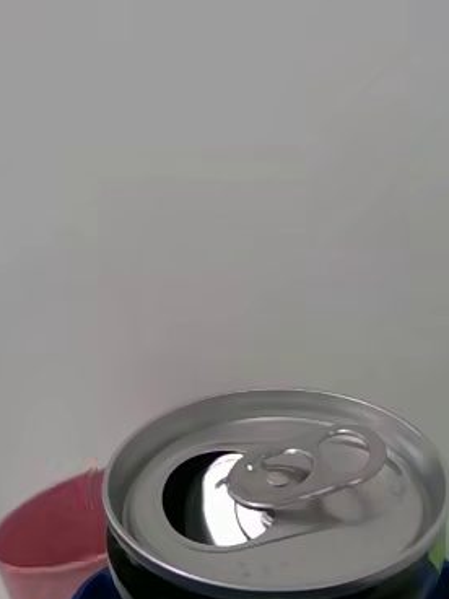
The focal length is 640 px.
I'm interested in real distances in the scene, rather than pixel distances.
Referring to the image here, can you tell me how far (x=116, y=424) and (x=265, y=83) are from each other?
1.237 ft

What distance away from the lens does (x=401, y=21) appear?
0.338 m

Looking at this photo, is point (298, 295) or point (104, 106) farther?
point (104, 106)

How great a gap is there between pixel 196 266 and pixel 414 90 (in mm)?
214

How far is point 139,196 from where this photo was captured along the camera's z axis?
520 mm

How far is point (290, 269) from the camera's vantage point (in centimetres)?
42.8

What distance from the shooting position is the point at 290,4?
1.256 ft

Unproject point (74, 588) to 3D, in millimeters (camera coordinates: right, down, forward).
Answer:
(-102, 196, 424)

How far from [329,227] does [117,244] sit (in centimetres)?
22.2

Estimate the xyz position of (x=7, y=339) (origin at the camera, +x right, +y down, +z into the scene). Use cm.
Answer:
(-25.1, 4.8, 76.1)

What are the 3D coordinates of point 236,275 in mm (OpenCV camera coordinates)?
(9, -16, 466)

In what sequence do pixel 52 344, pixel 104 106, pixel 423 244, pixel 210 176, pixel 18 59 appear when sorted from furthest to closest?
pixel 52 344
pixel 18 59
pixel 104 106
pixel 210 176
pixel 423 244

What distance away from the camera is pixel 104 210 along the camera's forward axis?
0.557 meters

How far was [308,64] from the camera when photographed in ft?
1.254

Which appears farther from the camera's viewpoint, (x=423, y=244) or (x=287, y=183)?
(x=287, y=183)

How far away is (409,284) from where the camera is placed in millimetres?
367

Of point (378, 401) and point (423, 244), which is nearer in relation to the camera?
point (423, 244)

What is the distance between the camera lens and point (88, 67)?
20.63 inches

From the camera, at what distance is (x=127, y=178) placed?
1.720 feet

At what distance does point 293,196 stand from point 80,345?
322 millimetres

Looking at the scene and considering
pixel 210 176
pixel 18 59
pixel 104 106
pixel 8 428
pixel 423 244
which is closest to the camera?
pixel 423 244

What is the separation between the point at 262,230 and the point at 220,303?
75 millimetres

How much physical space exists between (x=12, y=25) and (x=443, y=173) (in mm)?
419
